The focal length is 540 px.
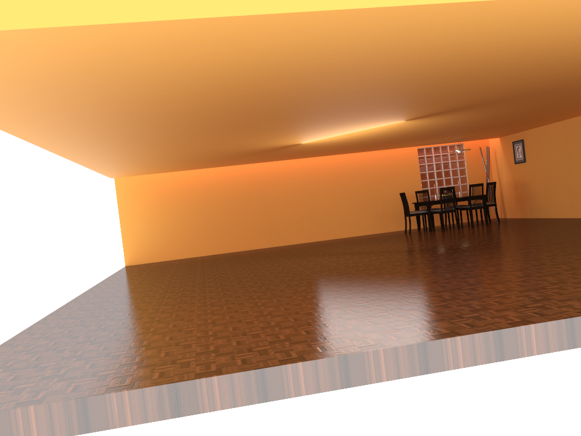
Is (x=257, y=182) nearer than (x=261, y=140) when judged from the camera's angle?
No

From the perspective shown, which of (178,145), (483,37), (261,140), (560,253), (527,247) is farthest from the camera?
(261,140)

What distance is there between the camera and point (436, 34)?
3318mm

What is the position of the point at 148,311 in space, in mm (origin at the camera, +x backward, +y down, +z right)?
(-4787, 829, -1265)

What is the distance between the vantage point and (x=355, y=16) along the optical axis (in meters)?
2.82

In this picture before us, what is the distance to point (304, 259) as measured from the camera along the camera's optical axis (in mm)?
7704

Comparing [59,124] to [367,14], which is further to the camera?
[59,124]

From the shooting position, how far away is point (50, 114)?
4.24 meters

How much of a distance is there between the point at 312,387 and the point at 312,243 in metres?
8.18

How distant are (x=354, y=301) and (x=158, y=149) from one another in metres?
3.97

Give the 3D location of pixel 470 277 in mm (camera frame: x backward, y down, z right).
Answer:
(-4562, 504, 1523)

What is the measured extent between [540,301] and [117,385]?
254 cm

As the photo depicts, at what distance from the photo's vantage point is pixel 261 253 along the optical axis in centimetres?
986

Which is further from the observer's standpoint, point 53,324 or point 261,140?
point 261,140

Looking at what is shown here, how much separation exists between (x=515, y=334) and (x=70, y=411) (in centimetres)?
225

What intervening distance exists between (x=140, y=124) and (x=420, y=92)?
106 inches

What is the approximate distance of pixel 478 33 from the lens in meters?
3.40

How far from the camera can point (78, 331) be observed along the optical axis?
4209 millimetres

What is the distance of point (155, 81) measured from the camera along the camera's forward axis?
363 centimetres

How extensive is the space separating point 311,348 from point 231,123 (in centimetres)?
330

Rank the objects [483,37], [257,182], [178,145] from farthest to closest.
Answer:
1. [257,182]
2. [178,145]
3. [483,37]

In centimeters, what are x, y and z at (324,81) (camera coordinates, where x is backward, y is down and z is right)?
(-424, -107, 26)

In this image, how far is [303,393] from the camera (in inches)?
105
